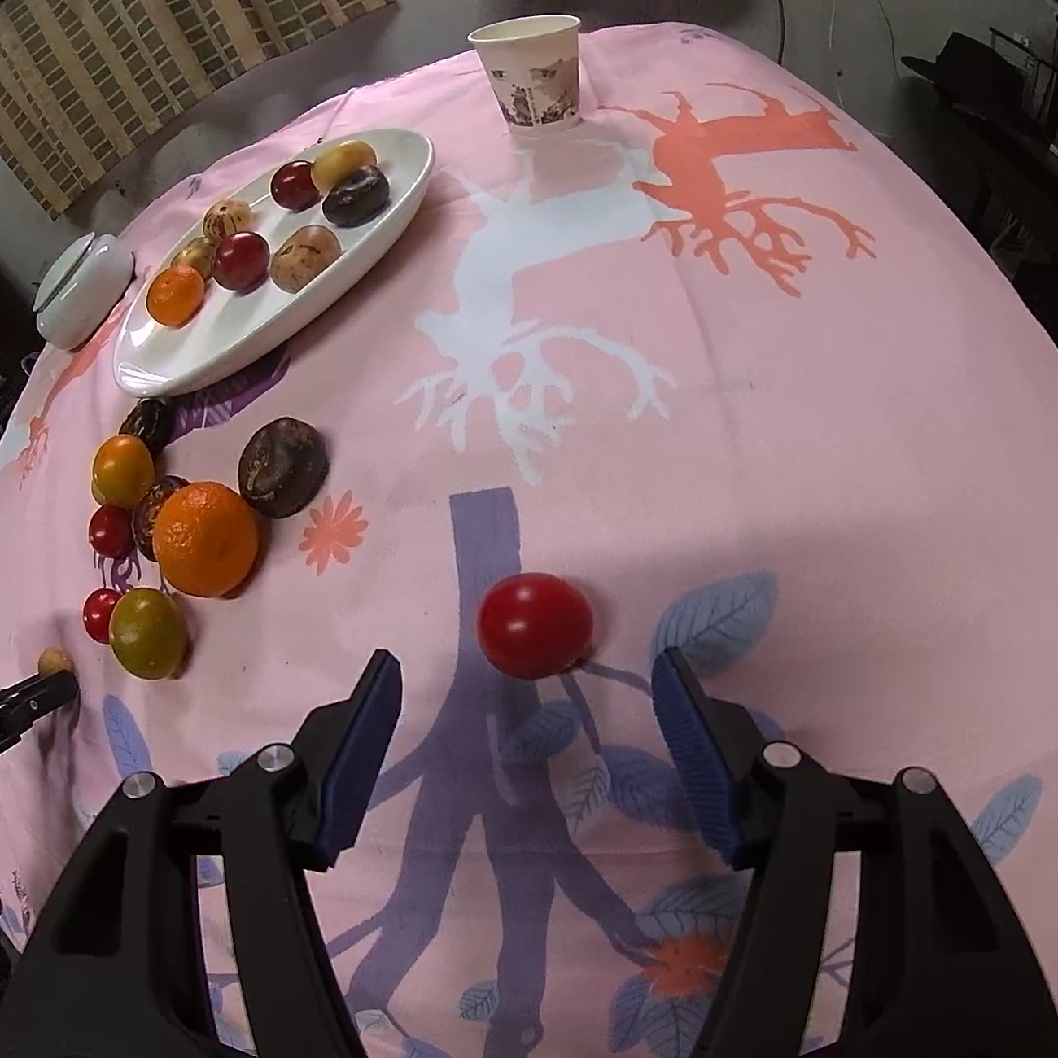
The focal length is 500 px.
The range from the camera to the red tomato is 13.4 centimeters.
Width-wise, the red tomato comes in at 3.4 centimeters.
